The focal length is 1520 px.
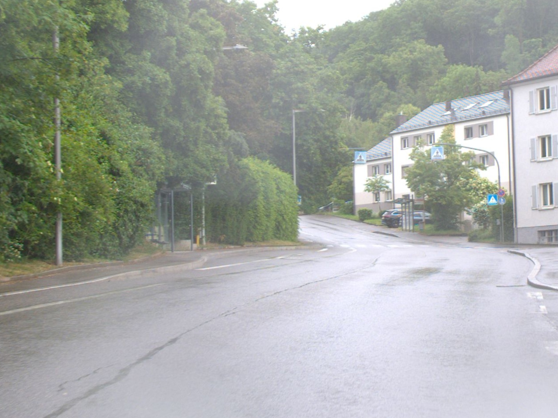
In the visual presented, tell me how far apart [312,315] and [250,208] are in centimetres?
4944

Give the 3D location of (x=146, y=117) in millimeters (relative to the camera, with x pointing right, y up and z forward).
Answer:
(-3659, 2509, 42123)

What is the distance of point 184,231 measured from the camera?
192 ft

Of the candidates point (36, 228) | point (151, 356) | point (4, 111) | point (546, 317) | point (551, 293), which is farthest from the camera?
point (36, 228)

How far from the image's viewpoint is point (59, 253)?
3241 centimetres

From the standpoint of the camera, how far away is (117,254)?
35.7 meters

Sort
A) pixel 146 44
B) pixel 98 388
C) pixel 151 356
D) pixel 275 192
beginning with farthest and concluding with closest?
pixel 275 192 → pixel 146 44 → pixel 151 356 → pixel 98 388

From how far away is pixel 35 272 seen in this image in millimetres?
29425

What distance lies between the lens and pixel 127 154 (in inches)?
1319

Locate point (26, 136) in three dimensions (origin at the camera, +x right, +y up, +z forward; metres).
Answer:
(-4.62, 1.32, 27.92)

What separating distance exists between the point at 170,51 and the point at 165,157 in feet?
17.4

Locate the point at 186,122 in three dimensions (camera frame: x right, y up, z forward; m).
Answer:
(-2.59, 2.40, 42.62)

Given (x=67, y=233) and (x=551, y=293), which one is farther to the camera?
(x=67, y=233)

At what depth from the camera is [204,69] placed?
1686 inches

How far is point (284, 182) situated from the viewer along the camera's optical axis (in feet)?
258

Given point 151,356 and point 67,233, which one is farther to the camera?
point 67,233

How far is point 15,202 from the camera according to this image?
29.1 metres

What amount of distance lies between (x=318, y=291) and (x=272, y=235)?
2032 inches

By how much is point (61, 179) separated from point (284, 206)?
1819 inches

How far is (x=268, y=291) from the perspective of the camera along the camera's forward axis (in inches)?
978

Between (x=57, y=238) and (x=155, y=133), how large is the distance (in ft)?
23.1

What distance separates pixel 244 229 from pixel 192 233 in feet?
30.5

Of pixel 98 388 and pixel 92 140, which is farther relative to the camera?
pixel 92 140
